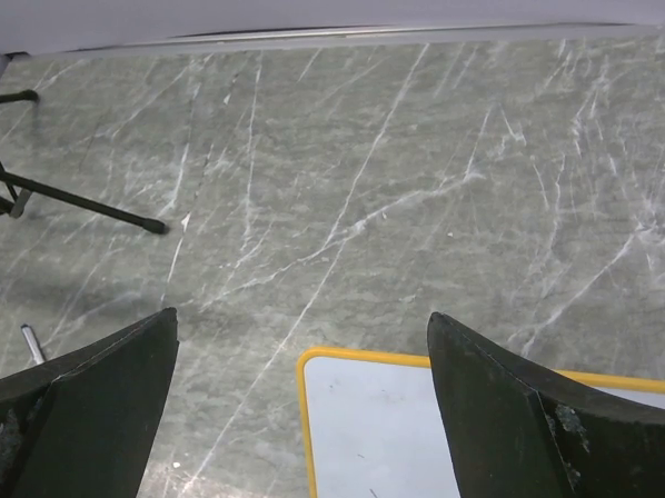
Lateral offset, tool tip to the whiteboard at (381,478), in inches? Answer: 2.1 inches to the right
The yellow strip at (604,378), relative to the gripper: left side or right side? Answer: right
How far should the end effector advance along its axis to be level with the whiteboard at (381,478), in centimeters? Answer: 0.6 centimeters
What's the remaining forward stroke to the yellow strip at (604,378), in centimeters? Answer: 3.3 centimeters
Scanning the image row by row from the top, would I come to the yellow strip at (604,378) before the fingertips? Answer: no
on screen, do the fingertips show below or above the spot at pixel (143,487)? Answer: above
